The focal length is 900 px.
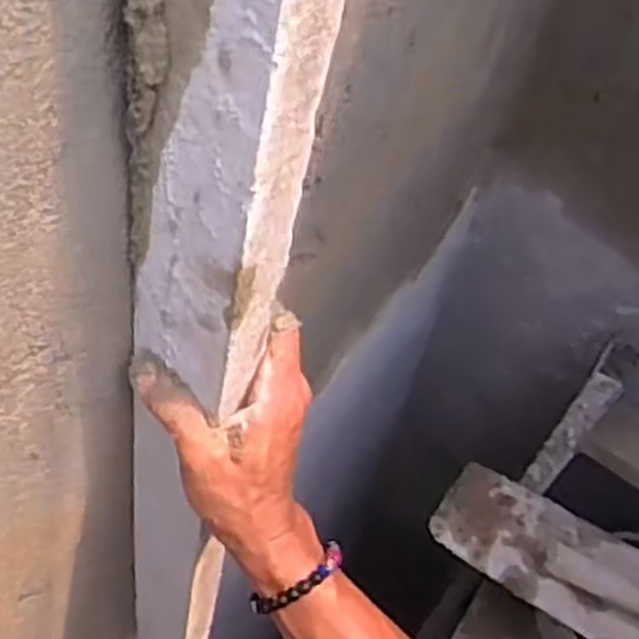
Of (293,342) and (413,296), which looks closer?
(293,342)

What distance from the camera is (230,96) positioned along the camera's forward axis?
1.020 ft

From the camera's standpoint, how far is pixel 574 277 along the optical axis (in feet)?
3.539

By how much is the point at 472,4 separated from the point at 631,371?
23.81 inches

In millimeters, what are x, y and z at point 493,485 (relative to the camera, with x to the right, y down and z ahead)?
(235, 226, 1221)

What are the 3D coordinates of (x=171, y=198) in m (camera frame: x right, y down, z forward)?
(-0.059, -0.047, 0.361)

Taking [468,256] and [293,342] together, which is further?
[468,256]

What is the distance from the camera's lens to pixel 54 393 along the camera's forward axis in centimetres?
41.7

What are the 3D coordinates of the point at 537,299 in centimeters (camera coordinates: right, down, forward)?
(26.6, -2.0, 114.5)

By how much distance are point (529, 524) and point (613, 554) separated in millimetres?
115

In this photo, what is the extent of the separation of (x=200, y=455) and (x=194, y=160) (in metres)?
0.163

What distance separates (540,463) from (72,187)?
970 mm

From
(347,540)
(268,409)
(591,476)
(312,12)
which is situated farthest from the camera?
(347,540)

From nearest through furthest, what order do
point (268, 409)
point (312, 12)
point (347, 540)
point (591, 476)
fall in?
point (312, 12)
point (268, 409)
point (591, 476)
point (347, 540)

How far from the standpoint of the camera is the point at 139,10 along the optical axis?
0.298 meters

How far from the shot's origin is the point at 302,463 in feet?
5.355

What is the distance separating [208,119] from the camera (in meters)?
0.321

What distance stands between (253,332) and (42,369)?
9.7cm

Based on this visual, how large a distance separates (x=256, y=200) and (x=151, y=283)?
0.297 ft

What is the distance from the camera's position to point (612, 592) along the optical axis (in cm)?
114.5

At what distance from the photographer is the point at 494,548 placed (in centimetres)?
118.1

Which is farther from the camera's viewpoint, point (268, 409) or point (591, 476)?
point (591, 476)

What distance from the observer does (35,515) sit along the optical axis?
0.465 meters
